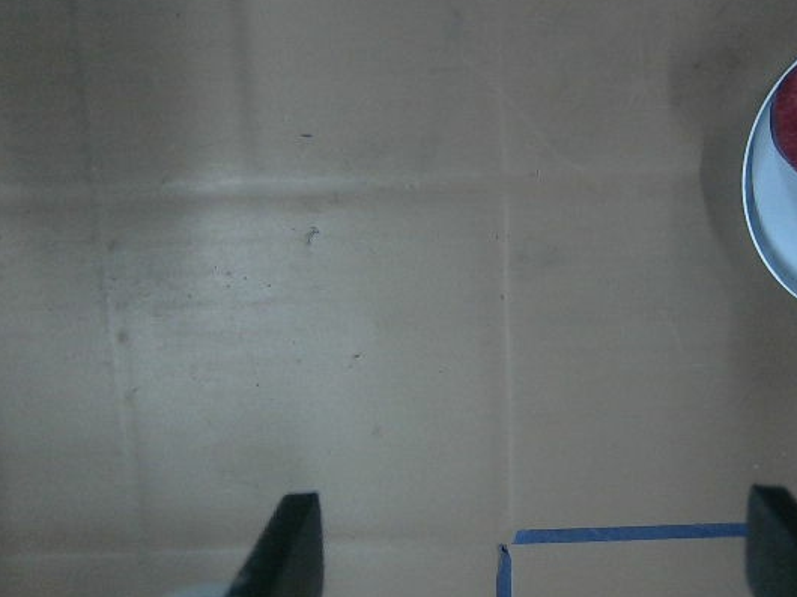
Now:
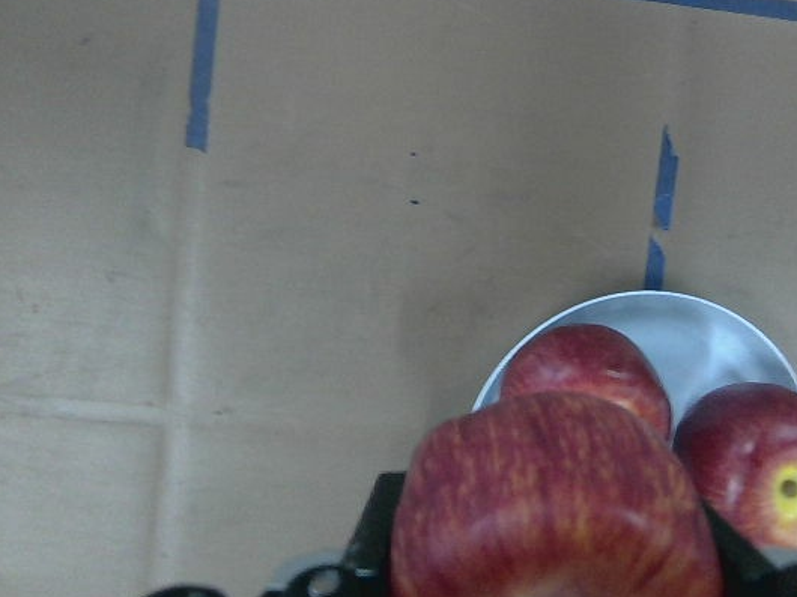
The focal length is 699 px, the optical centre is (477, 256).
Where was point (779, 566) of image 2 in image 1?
on the gripper
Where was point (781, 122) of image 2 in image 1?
out of view
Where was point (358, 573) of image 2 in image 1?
on the gripper
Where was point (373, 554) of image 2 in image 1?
on the gripper
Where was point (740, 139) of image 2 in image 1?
out of view
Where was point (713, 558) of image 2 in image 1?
on the gripper
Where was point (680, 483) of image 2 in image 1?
on the gripper
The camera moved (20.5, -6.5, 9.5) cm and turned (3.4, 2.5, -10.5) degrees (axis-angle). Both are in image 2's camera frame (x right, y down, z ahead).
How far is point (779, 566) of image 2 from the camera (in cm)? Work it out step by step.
Same point in image 1: it moves with the camera, so can't triangulate
Depth by eye ≈ 11.0 cm
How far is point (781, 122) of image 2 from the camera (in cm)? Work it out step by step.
Same point in image 1: out of view, so can't triangulate
Depth by eye ≈ 33.1 cm
